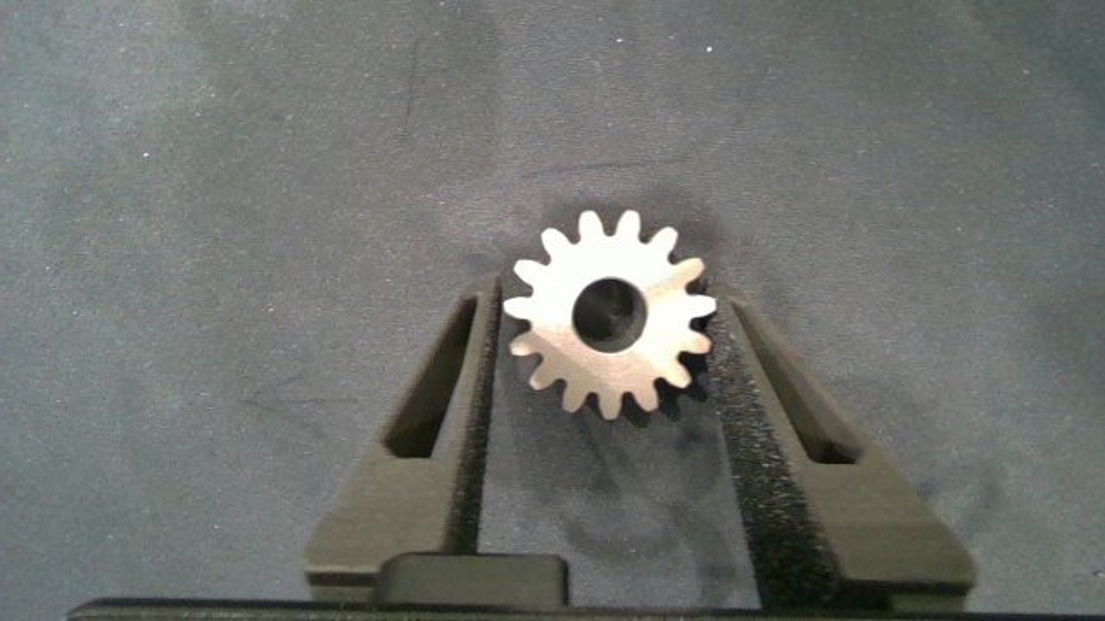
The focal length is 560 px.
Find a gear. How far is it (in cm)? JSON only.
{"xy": [608, 311], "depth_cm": 13.3}
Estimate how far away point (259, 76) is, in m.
0.129
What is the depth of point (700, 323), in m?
0.122
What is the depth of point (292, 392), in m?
0.138
